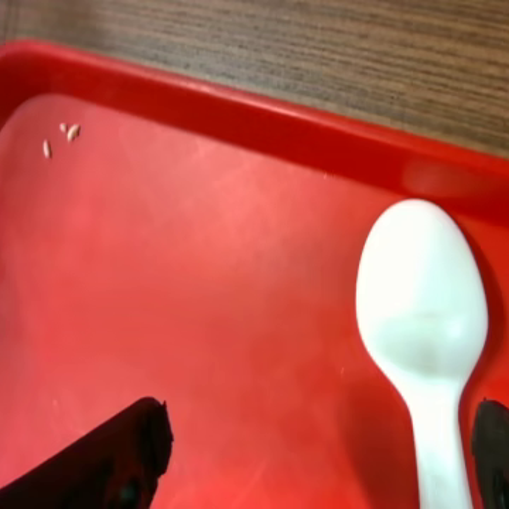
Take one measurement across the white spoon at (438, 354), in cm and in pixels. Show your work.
Physical span ≈ 2.9 cm
Edge pixels: (369, 354), (480, 354)
Span in pixels = 480 - 369 = 111 px
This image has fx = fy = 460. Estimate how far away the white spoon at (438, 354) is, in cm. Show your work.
Depth = focal length × physical span / span in pixels = 460 × 2.9 / 111 = 12.0 cm
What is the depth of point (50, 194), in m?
0.175
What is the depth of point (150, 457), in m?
0.086
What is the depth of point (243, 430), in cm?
14.6
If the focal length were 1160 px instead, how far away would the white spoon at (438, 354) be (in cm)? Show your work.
Depth = focal length × physical span / span in pixels = 1160 × 2.9 / 111 = 30.3 cm
